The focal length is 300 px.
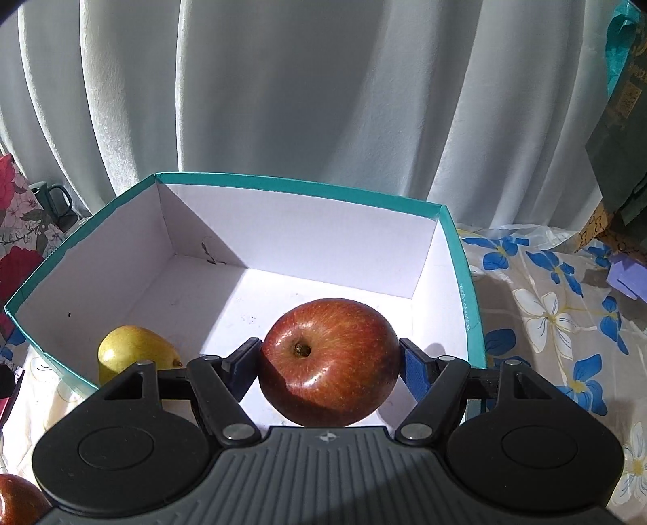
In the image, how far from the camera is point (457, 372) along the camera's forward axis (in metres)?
0.083

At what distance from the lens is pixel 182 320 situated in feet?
0.854

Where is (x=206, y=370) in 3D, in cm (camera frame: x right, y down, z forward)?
(-3.8, 3.1, 8.7)

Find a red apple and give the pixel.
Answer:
[330, 368]

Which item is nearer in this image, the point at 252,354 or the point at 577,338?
the point at 252,354

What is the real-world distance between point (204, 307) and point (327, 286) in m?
0.124

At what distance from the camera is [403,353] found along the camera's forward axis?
12.2cm

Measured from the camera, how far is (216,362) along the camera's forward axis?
100 millimetres

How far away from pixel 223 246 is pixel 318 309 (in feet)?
0.712

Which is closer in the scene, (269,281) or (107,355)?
(107,355)

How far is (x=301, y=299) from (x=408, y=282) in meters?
0.104

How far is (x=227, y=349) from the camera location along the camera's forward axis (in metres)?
0.242

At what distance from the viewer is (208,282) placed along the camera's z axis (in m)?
0.301

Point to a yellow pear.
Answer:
(136, 351)

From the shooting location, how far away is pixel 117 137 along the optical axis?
0.298m

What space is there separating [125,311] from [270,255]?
0.166 meters

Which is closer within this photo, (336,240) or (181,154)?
(336,240)

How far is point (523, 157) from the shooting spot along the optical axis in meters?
0.334

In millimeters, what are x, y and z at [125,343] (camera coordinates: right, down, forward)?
(-138, 49, 169)

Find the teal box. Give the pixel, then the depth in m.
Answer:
[465,291], 0.159 m
